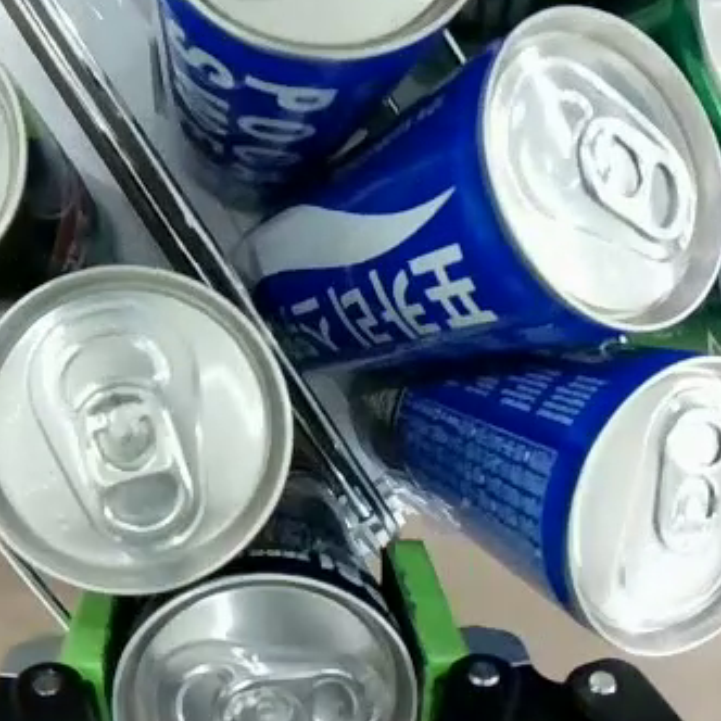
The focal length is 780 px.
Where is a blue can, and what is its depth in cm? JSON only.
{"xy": [537, 207], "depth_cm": 10.7}
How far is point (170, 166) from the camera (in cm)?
23.6
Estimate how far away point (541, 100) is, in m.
0.107
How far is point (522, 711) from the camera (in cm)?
9.7
